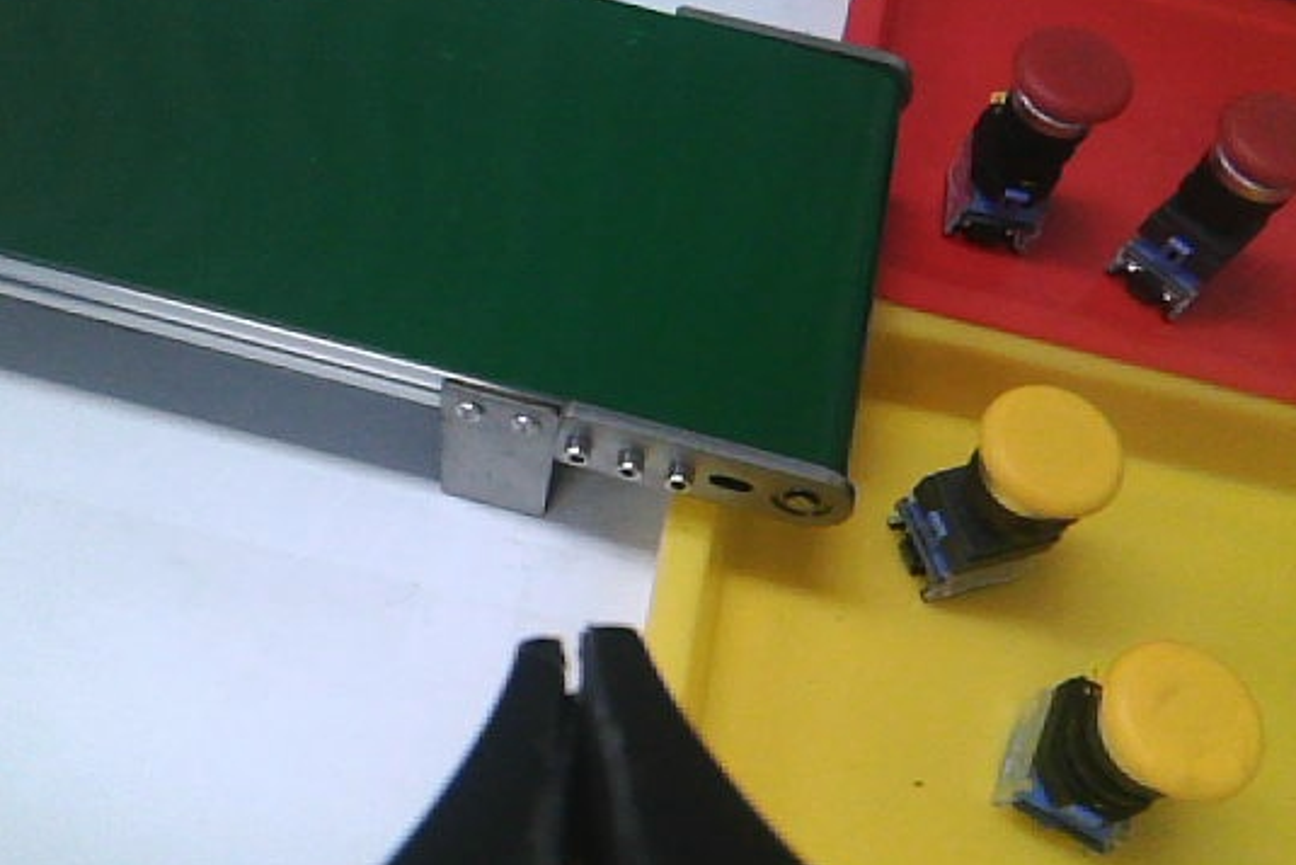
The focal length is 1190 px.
Is the gripper opening of 9 cm wide enough to fit around the red cap located at x=1071, y=76?
Yes.
Which way must the yellow tray located at x=856, y=701 move to reach the red cap located at x=1071, y=76, left or right?
Right.
Vertically in the frame, which direction is the red cap located at x=1071, y=76 from the yellow tray located at x=856, y=701: down or up?
Up.
